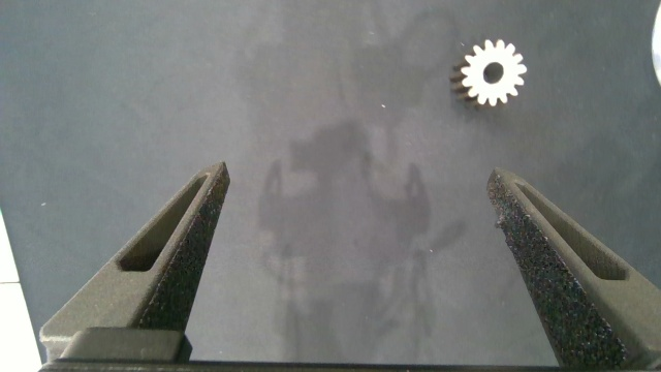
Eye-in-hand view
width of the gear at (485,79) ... 4 cm
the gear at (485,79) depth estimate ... 24 cm
